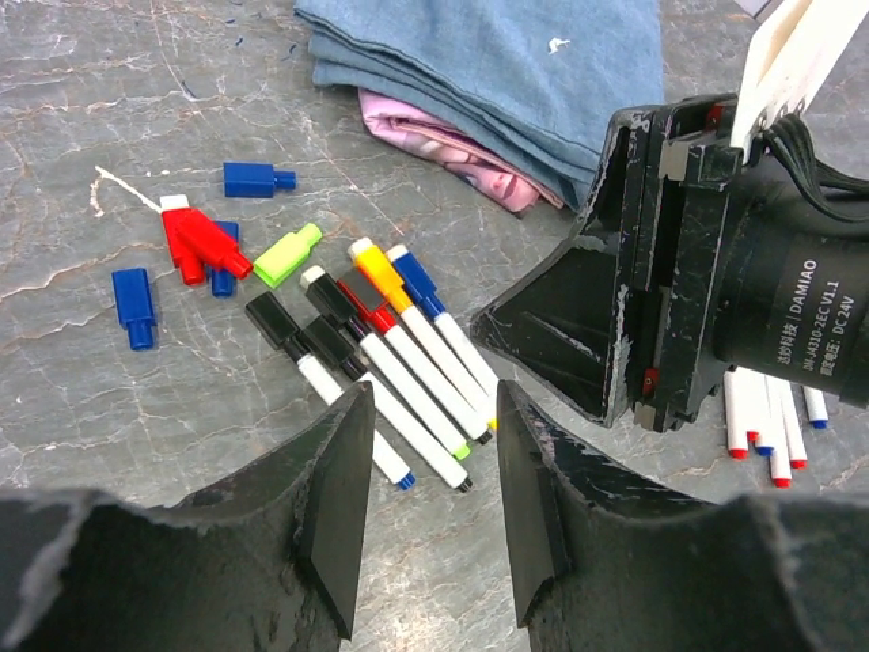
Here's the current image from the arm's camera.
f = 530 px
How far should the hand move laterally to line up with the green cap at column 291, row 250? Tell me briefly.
That's 6.6 cm left.
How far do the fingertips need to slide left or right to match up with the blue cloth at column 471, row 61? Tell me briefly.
Something like 2.0 cm right.
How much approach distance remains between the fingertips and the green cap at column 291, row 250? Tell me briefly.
Approximately 10.2 cm.
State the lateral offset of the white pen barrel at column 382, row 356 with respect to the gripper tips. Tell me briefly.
Approximately 2.5 cm left.
